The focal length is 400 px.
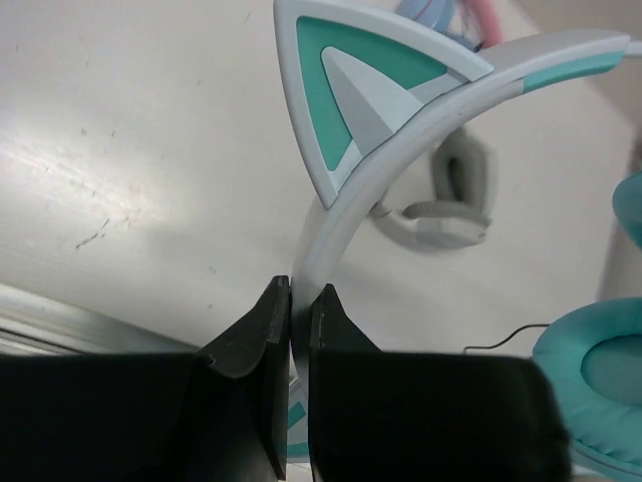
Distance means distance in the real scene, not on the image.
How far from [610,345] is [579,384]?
0.025 metres

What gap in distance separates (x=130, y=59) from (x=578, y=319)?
1.482 ft

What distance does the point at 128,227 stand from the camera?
15.95 inches

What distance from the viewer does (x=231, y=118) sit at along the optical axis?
45.3cm

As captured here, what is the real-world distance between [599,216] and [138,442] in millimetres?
941

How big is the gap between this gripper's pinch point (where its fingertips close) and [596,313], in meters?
0.140

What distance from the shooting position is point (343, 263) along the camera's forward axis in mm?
516

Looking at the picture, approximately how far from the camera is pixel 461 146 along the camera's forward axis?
1.690 feet

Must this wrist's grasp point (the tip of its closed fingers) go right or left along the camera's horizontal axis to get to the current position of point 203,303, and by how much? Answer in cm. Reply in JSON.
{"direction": "left", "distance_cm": 12.5}

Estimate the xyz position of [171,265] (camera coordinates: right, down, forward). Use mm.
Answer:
(-161, 22, 423)

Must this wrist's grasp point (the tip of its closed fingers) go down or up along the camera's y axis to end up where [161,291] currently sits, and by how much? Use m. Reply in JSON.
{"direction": "down", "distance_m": 0.033}

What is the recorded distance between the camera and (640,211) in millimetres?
140

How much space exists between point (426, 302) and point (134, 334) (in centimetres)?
38.8

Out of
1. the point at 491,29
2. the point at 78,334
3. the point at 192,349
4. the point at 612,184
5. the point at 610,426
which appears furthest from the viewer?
the point at 612,184

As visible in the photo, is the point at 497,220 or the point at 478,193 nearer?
the point at 478,193

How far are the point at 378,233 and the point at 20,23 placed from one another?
444 mm

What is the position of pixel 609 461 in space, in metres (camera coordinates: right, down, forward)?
(0.111, 0.083, 0.150)

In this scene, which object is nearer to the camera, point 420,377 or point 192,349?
point 420,377

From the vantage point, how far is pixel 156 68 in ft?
1.372

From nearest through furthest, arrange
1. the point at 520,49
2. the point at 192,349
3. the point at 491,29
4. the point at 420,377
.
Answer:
the point at 420,377 → the point at 520,49 → the point at 192,349 → the point at 491,29

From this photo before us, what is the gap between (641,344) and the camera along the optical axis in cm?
17.1

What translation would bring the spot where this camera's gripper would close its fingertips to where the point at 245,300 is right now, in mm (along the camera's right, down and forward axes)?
(-82, 48, 309)

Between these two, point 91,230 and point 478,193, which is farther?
point 478,193

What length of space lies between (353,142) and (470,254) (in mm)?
561

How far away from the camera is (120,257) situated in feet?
1.318

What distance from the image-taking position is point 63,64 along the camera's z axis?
1.248ft

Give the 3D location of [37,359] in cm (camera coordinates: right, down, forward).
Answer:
(-2.5, 1.0, 3.4)
